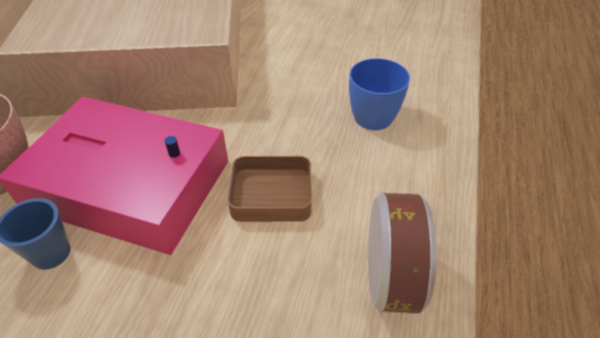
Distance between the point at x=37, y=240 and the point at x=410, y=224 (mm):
270 millimeters
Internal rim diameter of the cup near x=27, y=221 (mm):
39 millimeters
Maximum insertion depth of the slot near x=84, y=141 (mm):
5 millimeters
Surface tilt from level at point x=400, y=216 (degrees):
0°
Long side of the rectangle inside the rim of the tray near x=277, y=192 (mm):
70 millimeters
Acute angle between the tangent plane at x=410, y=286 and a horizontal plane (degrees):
64°
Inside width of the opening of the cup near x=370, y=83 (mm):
58 millimeters
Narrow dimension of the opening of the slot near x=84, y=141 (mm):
12 millimeters
